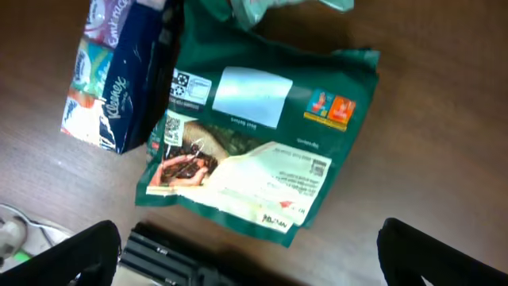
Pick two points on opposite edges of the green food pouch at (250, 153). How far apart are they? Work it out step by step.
Actual size: about 20.6 cm
Endpoints: (230, 227), (280, 45)
Apparent size = sqrt((280 - 230)^2 + (227 - 45)^2) = 189 px
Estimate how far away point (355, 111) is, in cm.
24.2
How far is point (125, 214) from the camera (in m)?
0.354
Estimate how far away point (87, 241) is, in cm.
7.7
